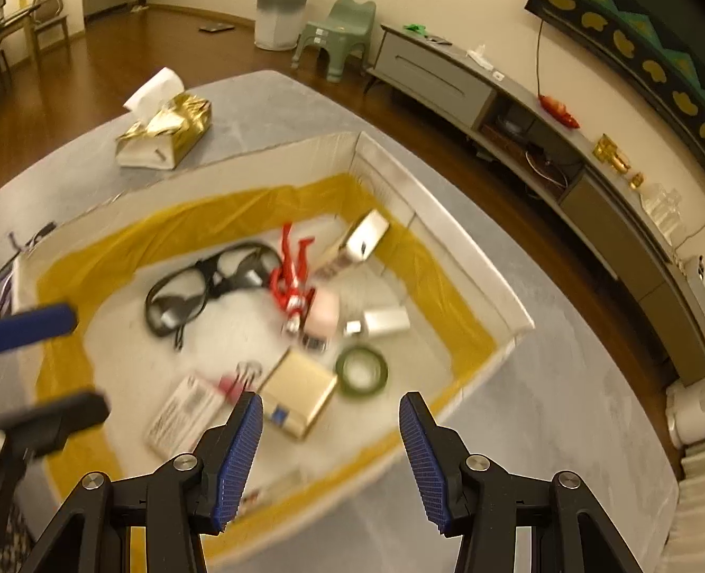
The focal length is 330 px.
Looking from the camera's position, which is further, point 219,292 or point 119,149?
point 119,149

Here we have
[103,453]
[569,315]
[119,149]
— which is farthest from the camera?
[569,315]

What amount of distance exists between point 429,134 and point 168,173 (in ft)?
4.796

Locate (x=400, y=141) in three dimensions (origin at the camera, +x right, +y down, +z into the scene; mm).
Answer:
(233, -683, 1418)

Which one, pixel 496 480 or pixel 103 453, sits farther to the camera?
pixel 103 453

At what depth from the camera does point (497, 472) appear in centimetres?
6.9

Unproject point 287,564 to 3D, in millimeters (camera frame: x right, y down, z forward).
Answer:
(-47, 215, 182)

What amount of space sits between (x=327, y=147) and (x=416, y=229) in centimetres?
10.5

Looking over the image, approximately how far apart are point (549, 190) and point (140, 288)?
1493mm

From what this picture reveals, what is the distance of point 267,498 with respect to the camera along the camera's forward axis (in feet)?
0.659

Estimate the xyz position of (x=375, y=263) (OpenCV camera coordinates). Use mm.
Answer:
(24, -24, 338)

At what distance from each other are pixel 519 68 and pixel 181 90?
158.3 centimetres

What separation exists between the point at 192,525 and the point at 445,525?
0.199ft

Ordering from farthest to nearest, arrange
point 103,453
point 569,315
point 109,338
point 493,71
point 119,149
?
point 493,71 > point 569,315 > point 119,149 > point 109,338 > point 103,453

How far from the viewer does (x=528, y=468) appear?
0.273 meters

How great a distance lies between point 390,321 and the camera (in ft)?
0.938

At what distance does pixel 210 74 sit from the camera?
1478 mm

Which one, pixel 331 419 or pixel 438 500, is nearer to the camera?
pixel 438 500

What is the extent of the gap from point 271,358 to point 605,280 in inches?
67.72

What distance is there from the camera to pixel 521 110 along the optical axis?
1326 millimetres

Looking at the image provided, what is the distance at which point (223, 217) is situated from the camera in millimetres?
261

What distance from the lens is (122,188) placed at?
333 millimetres

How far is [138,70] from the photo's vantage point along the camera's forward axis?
4.738 ft
